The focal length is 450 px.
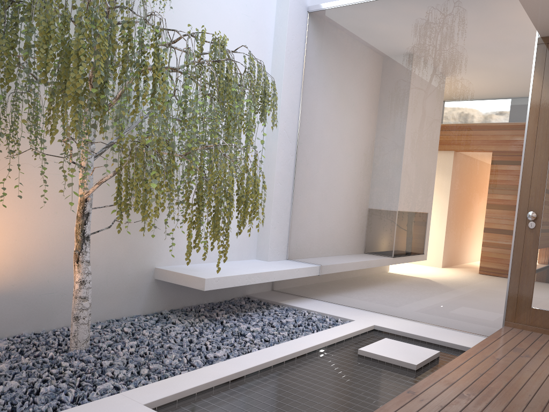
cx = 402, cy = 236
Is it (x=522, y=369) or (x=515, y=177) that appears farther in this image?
(x=515, y=177)

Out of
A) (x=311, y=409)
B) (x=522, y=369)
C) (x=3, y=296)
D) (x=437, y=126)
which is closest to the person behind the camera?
(x=311, y=409)

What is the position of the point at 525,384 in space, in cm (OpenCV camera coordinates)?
(73, 85, 259)

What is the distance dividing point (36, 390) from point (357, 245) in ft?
9.28

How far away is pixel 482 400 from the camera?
91.4 inches

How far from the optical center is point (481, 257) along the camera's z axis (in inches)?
159

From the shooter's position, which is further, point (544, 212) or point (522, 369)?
point (544, 212)

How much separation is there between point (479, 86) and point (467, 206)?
1.08 meters

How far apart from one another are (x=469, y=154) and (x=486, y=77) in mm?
684

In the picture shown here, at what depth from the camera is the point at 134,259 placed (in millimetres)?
3848

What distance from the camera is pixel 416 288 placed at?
4371 millimetres

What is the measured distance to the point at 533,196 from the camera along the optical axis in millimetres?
3811

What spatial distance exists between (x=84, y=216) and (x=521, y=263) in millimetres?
3273

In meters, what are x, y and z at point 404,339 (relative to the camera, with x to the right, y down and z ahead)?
(0.04, 0.90, 3.94)

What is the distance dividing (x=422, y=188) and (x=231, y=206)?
2053 mm

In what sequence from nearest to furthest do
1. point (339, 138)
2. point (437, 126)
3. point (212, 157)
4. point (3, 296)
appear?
point (212, 157), point (3, 296), point (437, 126), point (339, 138)

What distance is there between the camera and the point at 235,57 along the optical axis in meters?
4.48

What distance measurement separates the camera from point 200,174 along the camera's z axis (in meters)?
2.73

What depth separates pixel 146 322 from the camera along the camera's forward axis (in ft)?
12.1

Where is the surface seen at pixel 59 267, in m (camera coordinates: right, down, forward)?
(-2.54, 0.23, 3.36)

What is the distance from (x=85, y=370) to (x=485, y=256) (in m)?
3.01

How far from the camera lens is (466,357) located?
118 inches
